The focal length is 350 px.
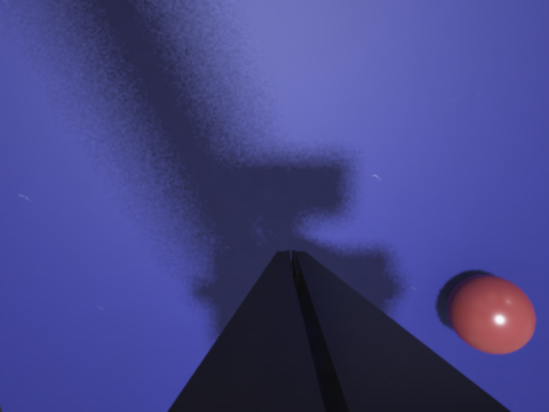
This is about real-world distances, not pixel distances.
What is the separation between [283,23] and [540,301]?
0.23 metres

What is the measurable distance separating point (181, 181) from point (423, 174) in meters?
0.13

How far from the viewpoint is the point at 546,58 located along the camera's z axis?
17.5 cm

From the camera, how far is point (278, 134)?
0.603 ft

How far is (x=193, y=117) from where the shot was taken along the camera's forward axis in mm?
180

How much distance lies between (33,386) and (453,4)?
333 millimetres

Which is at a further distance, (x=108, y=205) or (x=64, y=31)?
(x=108, y=205)

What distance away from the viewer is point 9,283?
207 mm

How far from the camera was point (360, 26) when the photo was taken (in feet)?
0.55

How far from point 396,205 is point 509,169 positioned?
6.5 cm

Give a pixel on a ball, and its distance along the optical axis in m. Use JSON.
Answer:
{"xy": [491, 314], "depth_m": 0.178}

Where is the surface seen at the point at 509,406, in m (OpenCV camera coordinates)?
(0.168, 0.143, 0.247)

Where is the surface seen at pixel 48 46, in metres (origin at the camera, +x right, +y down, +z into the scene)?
(-0.109, -0.077, 0.168)

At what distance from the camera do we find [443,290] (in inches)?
8.50

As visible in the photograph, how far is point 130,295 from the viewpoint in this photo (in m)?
0.21

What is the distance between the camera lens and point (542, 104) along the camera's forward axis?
0.597 feet
